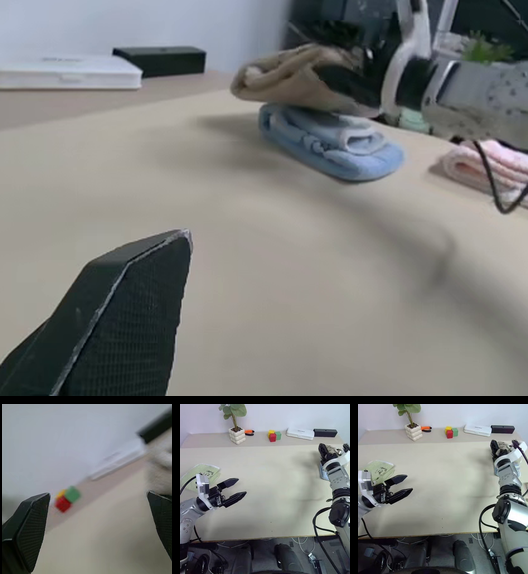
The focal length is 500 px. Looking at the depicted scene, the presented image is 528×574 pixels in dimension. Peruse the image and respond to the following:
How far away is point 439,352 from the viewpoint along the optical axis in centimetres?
29.4

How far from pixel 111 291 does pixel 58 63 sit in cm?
68.8

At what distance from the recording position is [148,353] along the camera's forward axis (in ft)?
0.27

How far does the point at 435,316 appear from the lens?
0.33 m

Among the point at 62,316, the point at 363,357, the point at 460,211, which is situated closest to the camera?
the point at 62,316

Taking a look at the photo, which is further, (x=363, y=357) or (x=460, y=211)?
(x=460, y=211)

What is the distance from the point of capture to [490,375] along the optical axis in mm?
282

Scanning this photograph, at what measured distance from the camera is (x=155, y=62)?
81.1 cm

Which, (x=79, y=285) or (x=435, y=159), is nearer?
(x=79, y=285)

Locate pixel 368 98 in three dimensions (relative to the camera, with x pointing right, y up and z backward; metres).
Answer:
(0.101, 0.097, -0.468)

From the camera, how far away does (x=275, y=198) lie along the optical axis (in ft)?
1.53

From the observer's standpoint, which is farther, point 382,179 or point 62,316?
point 382,179

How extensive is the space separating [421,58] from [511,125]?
10.9cm

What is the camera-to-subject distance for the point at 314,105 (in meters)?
0.58

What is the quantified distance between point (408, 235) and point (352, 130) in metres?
0.18

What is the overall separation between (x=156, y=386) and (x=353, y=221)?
0.37 meters

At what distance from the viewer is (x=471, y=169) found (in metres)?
0.60

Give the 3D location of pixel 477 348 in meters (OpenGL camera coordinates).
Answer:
(0.137, -0.097, -0.303)

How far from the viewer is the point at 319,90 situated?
1.817 ft

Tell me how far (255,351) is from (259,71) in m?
0.40

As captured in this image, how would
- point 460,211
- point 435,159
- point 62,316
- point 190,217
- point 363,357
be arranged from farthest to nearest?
point 435,159
point 460,211
point 190,217
point 363,357
point 62,316

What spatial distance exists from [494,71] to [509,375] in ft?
0.79

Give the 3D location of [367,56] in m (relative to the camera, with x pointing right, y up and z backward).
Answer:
(0.098, 0.135, -0.461)
